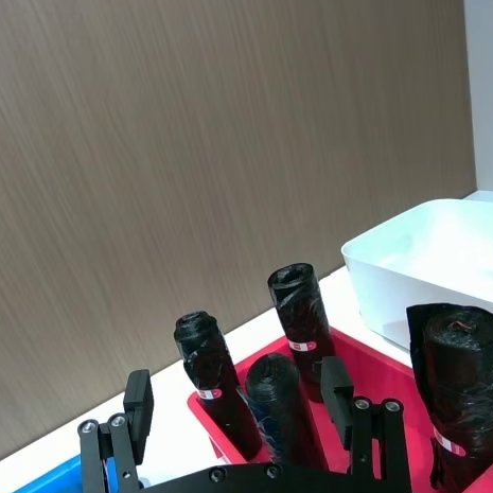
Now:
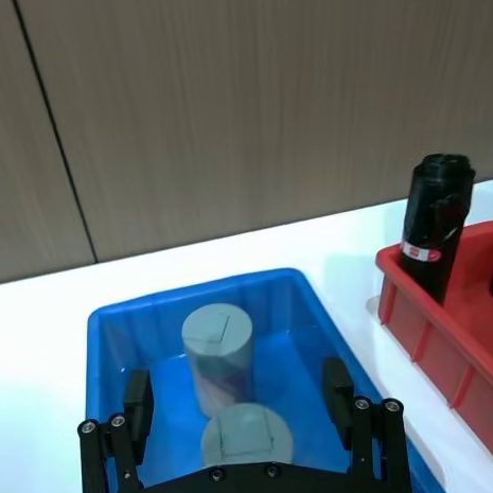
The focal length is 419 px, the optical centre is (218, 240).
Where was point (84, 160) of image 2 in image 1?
out of view
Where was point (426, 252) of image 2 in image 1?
[210, 392]
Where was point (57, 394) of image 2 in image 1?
out of view
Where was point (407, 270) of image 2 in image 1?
[205, 409]
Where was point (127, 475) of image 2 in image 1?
on the gripper
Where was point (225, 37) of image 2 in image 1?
[34, 253]
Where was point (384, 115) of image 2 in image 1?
[198, 265]
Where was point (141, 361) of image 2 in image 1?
out of view
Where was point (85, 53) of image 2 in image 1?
out of view
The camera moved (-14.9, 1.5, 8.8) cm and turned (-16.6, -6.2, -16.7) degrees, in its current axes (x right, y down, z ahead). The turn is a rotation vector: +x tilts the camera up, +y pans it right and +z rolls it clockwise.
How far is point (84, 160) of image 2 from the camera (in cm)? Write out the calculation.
Same point in image 1: out of view, so can't triangulate
Estimated depth ≈ 43.8 cm
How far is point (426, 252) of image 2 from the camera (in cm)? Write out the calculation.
Same point in image 1: (210, 392)
Lens distortion: small
Corrected for the turn = (210, 392) rotated by (16.6, 6.2, 16.7) degrees = (230, 264)
Disparity in x = 230 − 426 = -196 px
Pixels from centre = 230 − 218 = 12 px
Depth = (focal length × move right − pixels from centre × move ahead) ÷ disparity = (419 × (-14.9) − 12 × 8.8) ÷ (-196) = (-6243.1 − 105.6) ÷ (-196) = -6348.7 ÷ (-196) = 32.4 cm
